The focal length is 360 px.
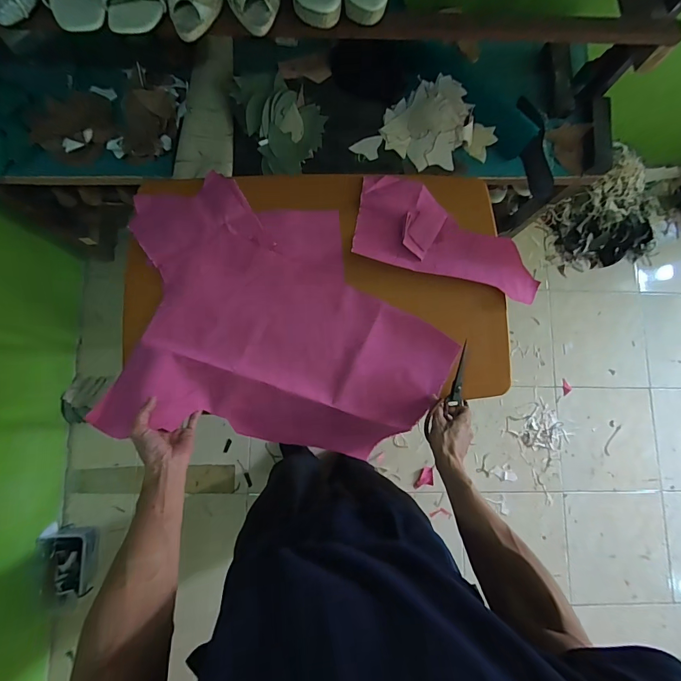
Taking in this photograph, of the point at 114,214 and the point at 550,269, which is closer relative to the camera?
the point at 114,214

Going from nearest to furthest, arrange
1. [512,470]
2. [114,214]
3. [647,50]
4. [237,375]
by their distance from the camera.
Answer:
[237,375]
[647,50]
[114,214]
[512,470]

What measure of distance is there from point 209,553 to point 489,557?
1.13m

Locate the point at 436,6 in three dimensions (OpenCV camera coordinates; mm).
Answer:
(247, -857, 931)

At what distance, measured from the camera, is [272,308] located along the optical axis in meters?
0.70

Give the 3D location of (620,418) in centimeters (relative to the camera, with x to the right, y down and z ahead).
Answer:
(113.4, 31.4, 147.0)

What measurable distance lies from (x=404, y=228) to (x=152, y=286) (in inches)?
20.00

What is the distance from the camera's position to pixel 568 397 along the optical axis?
58.55 inches

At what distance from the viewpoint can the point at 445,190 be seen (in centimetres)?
83.8

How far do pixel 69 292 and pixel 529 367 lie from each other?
5.799 feet

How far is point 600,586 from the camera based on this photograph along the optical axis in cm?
138.8

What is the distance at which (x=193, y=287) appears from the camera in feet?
2.26

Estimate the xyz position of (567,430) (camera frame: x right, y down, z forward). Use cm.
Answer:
(91.8, 36.4, 146.8)

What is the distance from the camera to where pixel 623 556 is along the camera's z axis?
4.591 feet

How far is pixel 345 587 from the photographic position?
0.33 meters

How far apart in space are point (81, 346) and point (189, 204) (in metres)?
0.98

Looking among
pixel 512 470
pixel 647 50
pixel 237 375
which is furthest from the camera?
pixel 512 470

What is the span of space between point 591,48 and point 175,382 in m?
1.36

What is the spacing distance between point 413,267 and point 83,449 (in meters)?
1.40

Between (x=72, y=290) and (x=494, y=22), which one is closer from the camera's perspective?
(x=494, y=22)

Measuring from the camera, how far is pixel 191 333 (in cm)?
67.1

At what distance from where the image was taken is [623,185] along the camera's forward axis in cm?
156.9

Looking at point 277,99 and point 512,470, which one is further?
point 512,470
